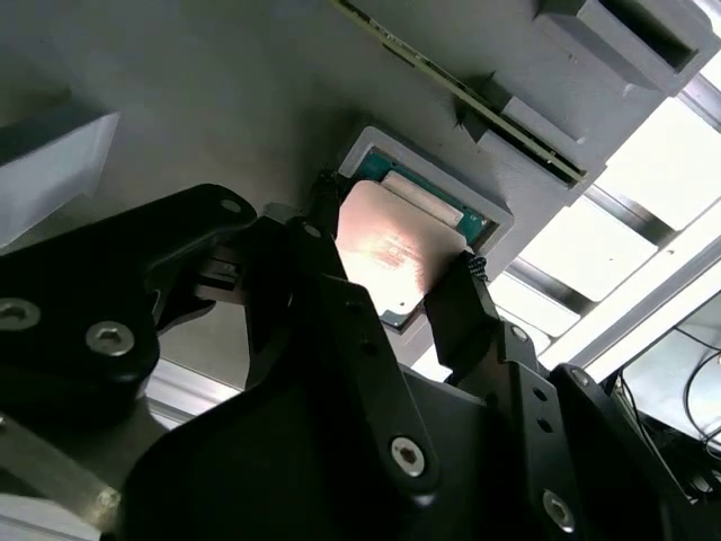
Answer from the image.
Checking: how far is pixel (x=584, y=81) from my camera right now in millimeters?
Around 132 mm.
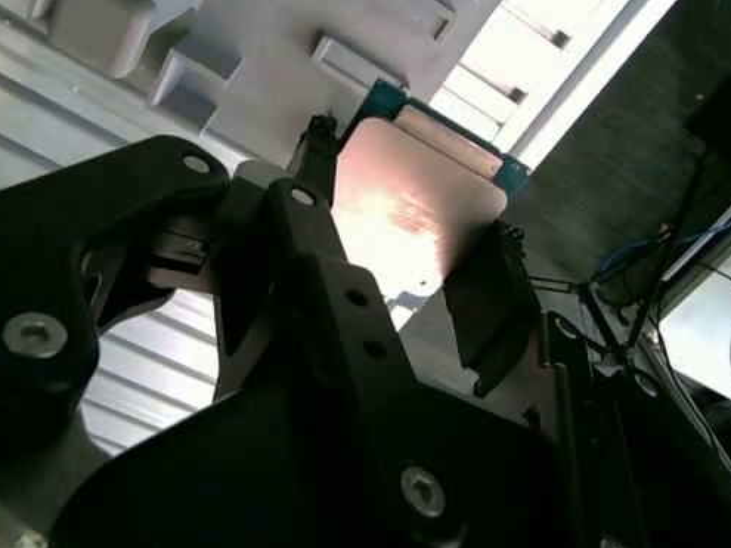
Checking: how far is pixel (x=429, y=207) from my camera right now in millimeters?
Around 143 mm.
